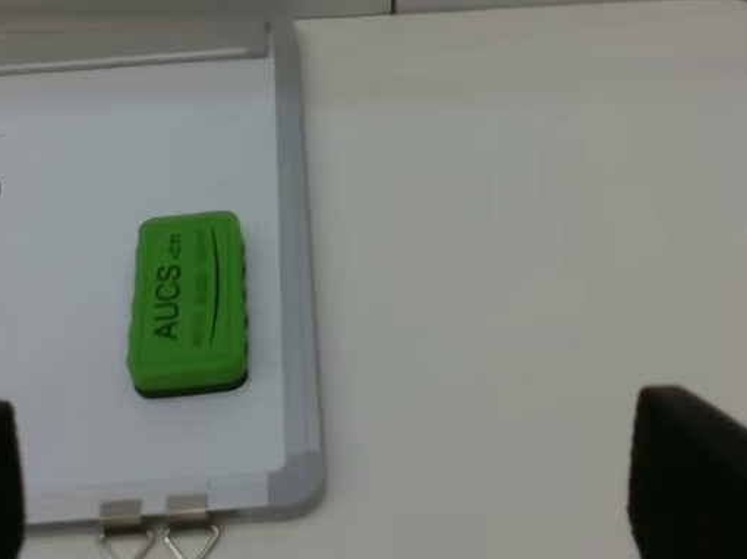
The eraser has a width of 5.9 centimetres.
The distance between the lens and the eraser is 45.5 centimetres.
